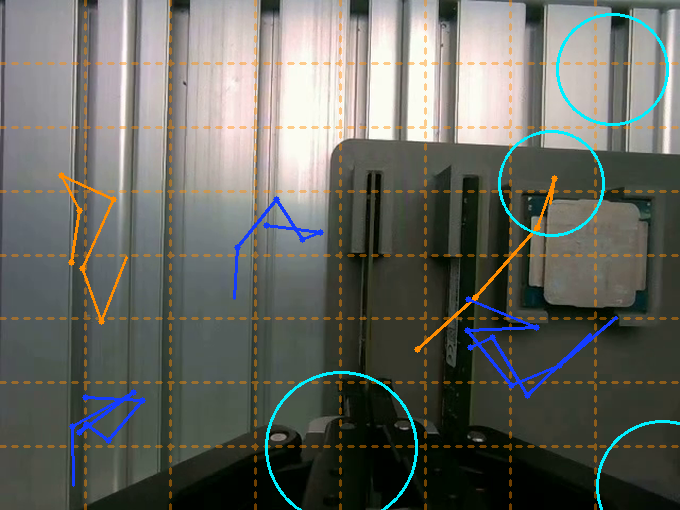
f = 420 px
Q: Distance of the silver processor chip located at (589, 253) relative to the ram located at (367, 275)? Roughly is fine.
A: 90 millimeters
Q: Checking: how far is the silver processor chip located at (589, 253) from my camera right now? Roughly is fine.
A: 167 millimeters
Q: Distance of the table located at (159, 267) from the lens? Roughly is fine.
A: 183 millimeters
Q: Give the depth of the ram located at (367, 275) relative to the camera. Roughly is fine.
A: 164 millimeters
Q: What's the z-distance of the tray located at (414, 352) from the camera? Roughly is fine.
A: 178 millimeters
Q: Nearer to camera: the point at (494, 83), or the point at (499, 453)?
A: the point at (499, 453)
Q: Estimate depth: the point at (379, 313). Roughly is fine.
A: 178 millimeters
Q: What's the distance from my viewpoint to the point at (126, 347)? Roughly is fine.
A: 183 millimeters
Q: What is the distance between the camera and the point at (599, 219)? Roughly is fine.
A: 167 millimeters
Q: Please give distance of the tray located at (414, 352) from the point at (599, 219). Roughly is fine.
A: 92 millimeters
